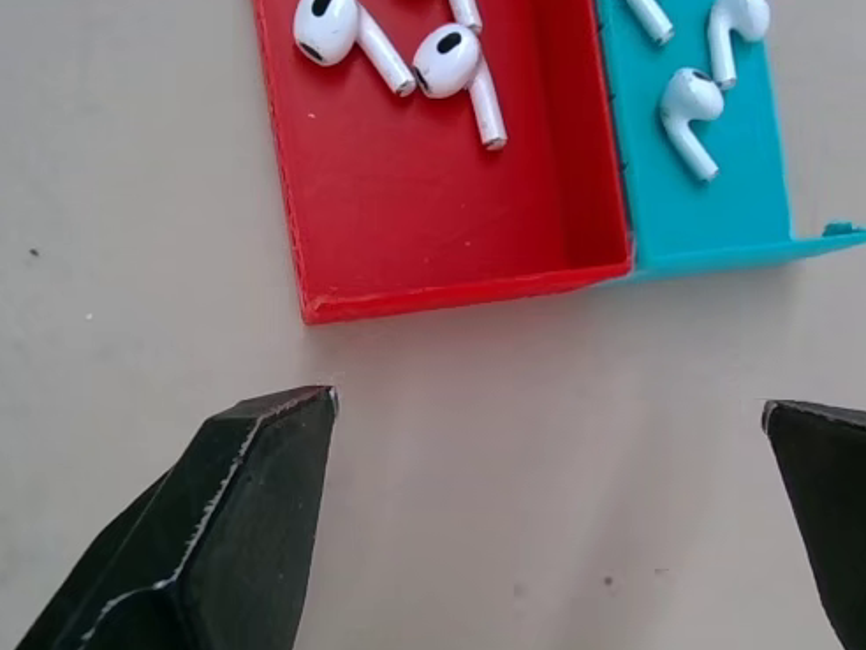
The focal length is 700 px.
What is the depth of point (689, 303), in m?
0.195
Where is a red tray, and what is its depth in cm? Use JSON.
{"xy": [410, 221], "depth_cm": 16.9}
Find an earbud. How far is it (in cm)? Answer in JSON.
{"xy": [331, 20], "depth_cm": 15.4}
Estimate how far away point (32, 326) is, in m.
0.145
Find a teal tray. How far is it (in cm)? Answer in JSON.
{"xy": [727, 222], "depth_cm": 19.5}
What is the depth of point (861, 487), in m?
0.079
